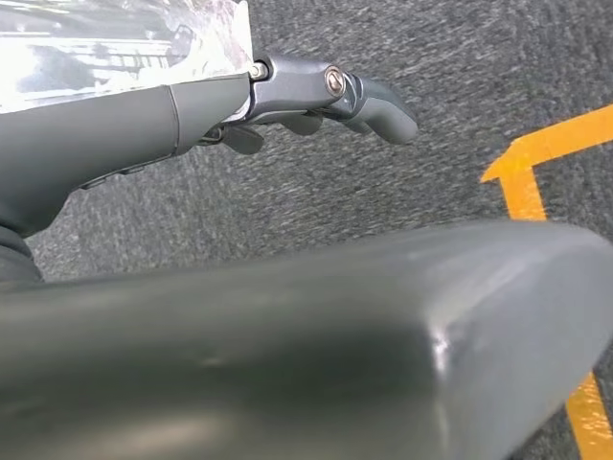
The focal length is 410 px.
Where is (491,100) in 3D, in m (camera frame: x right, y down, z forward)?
(0.206, -0.144, 0.458)

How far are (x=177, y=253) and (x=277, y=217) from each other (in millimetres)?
192

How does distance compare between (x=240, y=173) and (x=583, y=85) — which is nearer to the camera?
(x=583, y=85)

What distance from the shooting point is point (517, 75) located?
44.6 cm

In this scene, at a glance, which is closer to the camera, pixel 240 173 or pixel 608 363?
pixel 608 363

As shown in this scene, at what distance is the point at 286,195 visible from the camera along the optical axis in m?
0.574

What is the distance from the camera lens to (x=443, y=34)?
1.551 ft

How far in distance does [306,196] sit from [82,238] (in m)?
0.459

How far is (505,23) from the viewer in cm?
44.6

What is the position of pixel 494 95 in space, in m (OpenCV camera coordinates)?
(0.208, -0.149, 0.457)

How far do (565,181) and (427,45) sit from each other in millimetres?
216

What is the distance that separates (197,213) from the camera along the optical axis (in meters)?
0.639

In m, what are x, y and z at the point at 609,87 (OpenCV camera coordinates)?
(0.304, -0.143, 0.413)

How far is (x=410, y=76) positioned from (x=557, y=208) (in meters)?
0.222

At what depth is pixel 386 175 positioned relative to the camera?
0.514m

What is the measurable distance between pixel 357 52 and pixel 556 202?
29.0cm

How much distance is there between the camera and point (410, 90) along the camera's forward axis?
49.3cm

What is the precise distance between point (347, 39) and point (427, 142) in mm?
167

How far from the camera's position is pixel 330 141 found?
540 mm

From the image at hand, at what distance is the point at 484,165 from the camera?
46.7 cm
